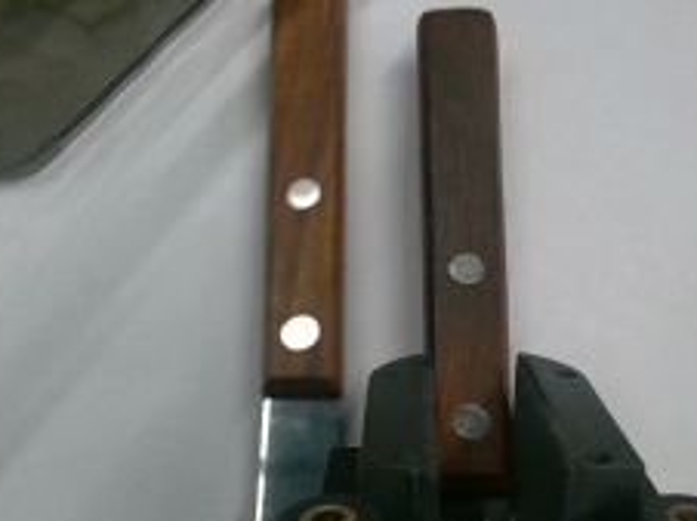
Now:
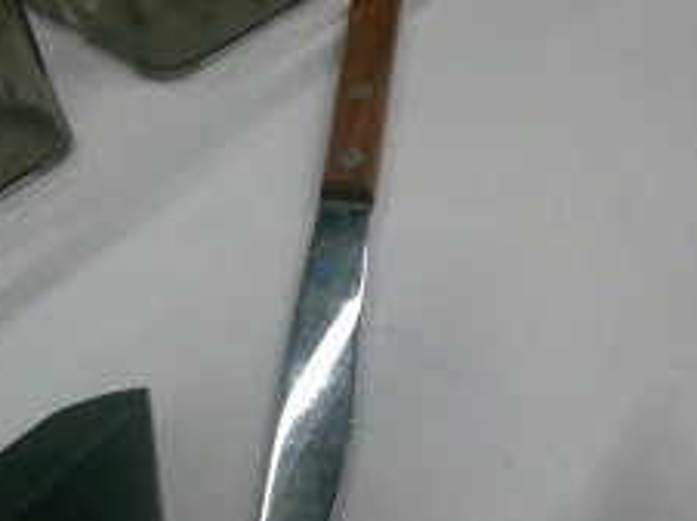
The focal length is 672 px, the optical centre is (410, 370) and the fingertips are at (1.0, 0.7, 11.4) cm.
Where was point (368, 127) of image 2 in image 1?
[320, 264]
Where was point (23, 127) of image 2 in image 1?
out of view
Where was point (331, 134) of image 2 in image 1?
[267, 282]
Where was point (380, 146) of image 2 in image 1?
[341, 286]
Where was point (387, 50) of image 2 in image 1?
[334, 107]
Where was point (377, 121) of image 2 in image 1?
[333, 248]
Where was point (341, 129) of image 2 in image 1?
[279, 275]
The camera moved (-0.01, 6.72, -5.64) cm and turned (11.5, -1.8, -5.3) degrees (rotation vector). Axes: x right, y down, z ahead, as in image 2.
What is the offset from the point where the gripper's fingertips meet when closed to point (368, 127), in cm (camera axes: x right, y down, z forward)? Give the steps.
Same point in image 1: (320, 264)
Lens distortion: small
Without the rotation = (320, 264) rotated by (-11.5, 1.8, 5.3) degrees = (346, 393)
Shift in y = 393 - 127 = 266 px
Pixels from centre = 393 - 370 = 23 px
Depth = (focal length * move down - pixels from centre * move ahead) / shift = (672 * 6.72 - 23 * (-5.64)) / 266 = (4515.84 - (-129.72)) / 266 = 4645.56 / 266 = 17.5 cm
Right of the camera = (x - centre x) * depth / focal length = (368 - 410) * 17.5 / 672 = -1.1 cm
Down from the camera = (y - centre y) * depth / focal length = (127 - 370) * 17.5 / 672 = -6.3 cm
Offset = (right, down, depth) - fingertips = (-1.1, -6.3, 17.5) - (1.0, 0.7, 11.4) = (-2.1, -7.0, 6.1) cm
Between the fingers? no
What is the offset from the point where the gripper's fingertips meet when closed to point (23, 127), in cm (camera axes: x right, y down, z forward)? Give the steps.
Same point in image 1: out of view, so can't triangulate
Depth: about 16.0 cm
Right of the camera = (x - centre x) * depth / focal length = (23 - 410) * 16.0 / 672 = -9.2 cm
Down from the camera = (y - centre y) * depth / focal length = (127 - 370) * 16.0 / 672 = -5.8 cm
Offset = (right, down, depth) - fingertips = (-9.2, -5.8, 16.0) - (1.0, 0.7, 11.4) = (-10.2, -6.5, 4.6) cm
Between the fingers? no
